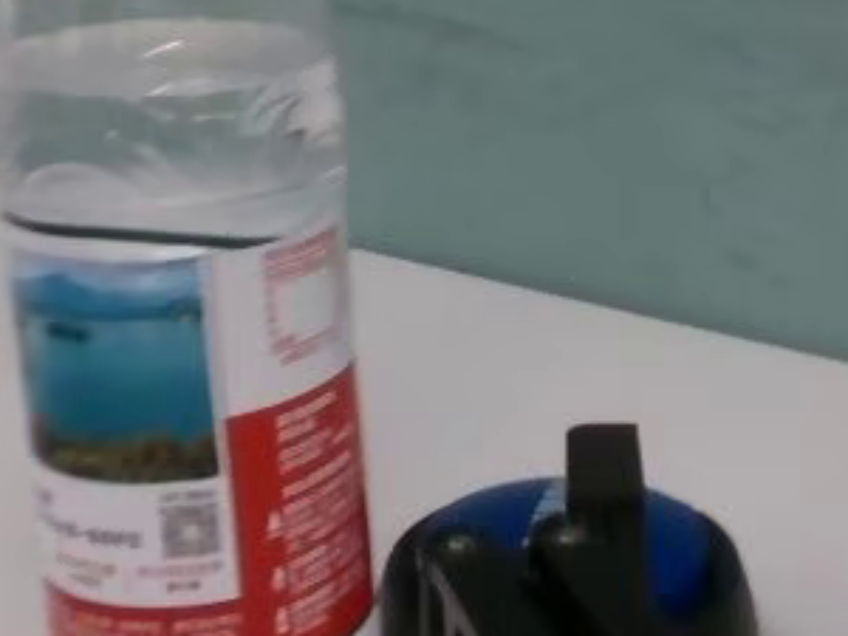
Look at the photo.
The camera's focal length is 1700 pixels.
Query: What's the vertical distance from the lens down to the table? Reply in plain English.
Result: It's 20.9 centimeters up.
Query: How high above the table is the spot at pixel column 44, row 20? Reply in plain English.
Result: It's 16.2 centimeters up.
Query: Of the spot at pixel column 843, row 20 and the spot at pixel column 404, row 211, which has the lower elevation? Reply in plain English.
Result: The spot at pixel column 404, row 211 is lower.
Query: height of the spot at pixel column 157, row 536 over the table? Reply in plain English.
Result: It's 7.1 centimeters up.
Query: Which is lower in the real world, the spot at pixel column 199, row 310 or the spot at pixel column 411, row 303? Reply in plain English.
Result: It's the spot at pixel column 411, row 303.
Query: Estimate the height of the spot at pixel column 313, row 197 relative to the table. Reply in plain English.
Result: Its height is 12.8 centimeters.
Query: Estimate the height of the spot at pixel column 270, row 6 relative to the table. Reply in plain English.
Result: Its height is 16.2 centimeters.
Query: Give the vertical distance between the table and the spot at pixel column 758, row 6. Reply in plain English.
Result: Its height is 11.6 centimeters.
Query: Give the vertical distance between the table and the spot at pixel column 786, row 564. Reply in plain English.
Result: It's 0.0 centimeters up.
